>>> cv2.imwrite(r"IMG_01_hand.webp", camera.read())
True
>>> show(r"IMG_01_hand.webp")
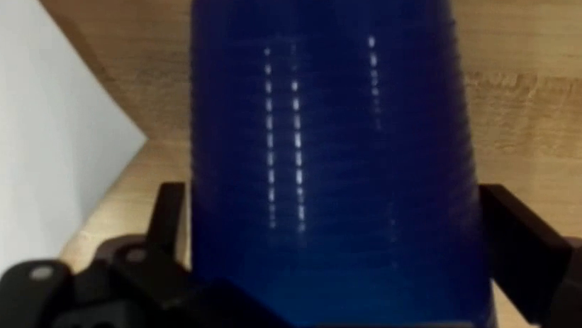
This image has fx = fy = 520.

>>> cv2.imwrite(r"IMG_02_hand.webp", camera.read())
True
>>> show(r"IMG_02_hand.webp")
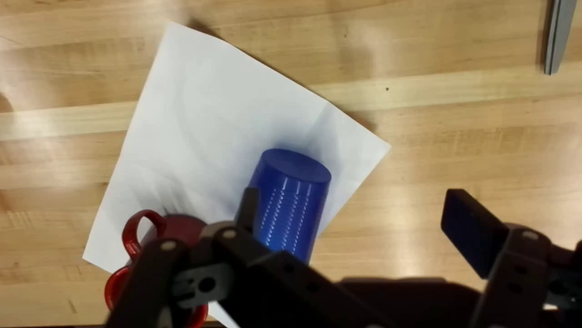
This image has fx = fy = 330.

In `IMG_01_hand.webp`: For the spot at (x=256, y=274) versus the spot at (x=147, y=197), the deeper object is the spot at (x=147, y=197).
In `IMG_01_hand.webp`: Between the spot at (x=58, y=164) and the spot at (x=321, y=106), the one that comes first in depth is the spot at (x=321, y=106).
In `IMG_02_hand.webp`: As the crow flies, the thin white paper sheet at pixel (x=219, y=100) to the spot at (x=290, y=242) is 14 cm.
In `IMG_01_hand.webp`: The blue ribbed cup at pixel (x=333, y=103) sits 12 cm from the camera.
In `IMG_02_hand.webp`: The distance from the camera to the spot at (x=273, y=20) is 26 cm.
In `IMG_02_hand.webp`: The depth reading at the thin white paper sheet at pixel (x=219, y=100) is 29 cm.
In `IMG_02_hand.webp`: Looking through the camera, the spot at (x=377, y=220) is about 35 cm away.
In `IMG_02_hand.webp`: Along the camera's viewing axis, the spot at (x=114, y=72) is 28 cm out.
